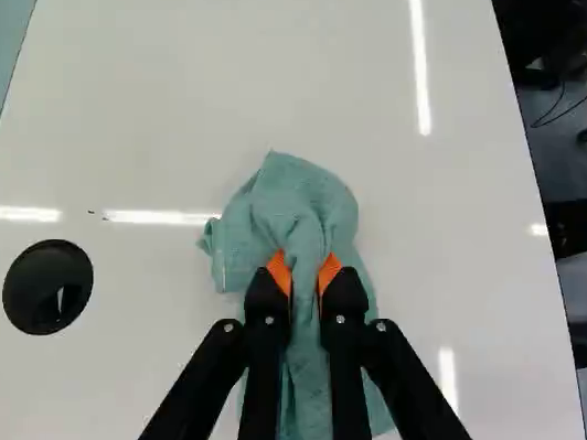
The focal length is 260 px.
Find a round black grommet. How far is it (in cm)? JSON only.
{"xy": [47, 287], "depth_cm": 25.1}
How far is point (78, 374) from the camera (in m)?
0.235
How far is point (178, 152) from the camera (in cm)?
28.4
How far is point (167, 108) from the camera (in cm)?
29.5
